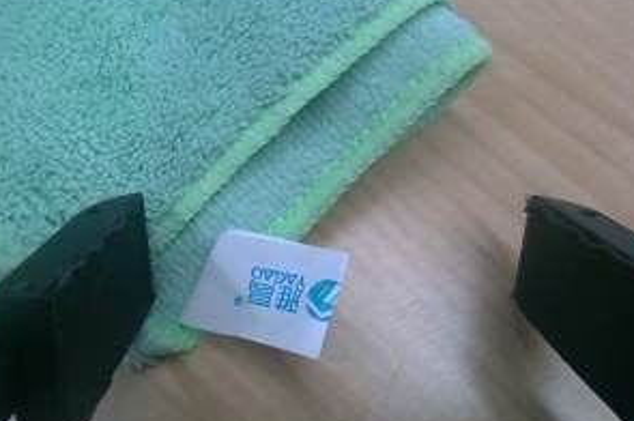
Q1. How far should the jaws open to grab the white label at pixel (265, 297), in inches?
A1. approx. 1.0 in

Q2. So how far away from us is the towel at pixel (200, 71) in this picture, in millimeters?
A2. approx. 93 mm

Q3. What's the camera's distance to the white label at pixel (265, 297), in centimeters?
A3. approx. 8.9 cm

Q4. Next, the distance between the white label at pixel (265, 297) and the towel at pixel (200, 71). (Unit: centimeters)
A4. approx. 4.6 cm

